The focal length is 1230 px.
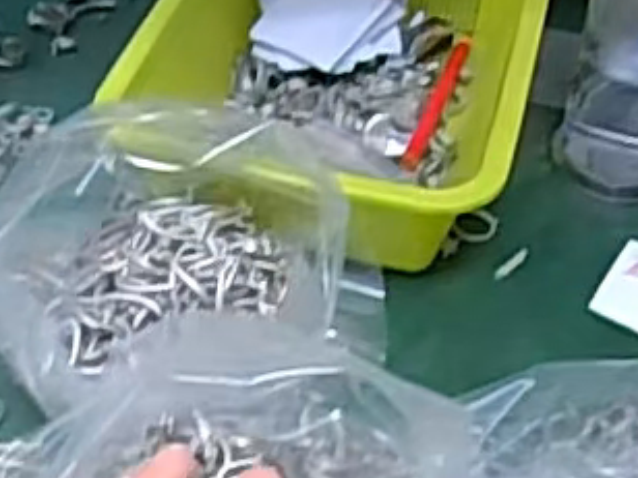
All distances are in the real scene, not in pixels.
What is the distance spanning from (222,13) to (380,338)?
23.3cm

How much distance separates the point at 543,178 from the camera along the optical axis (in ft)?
2.183

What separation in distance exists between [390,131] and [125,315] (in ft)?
0.632

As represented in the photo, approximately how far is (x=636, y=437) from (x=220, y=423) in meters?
0.160

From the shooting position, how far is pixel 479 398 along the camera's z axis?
514 millimetres

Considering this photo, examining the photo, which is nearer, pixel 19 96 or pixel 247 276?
pixel 247 276

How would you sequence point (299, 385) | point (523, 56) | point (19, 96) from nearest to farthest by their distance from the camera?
point (299, 385)
point (523, 56)
point (19, 96)

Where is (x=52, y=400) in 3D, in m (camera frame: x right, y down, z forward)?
(-0.105, 0.064, 0.488)

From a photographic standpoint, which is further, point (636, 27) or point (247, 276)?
point (636, 27)

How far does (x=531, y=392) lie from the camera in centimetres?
50.7

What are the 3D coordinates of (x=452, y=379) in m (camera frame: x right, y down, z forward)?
(0.060, 0.063, 0.560)

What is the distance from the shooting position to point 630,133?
24.85 inches

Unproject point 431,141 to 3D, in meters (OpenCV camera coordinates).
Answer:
(0.060, -0.052, 0.658)

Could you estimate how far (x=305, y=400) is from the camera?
0.480 m

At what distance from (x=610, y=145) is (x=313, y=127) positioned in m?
0.154

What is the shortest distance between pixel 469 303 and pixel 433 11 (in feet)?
0.733

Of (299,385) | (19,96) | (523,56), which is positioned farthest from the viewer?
(19,96)

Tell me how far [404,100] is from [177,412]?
26.7 centimetres

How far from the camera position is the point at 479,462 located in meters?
0.472

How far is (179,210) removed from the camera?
1.771 ft

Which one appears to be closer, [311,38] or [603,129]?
[603,129]

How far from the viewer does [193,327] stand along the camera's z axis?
1.658ft

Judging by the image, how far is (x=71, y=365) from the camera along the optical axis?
1.633ft
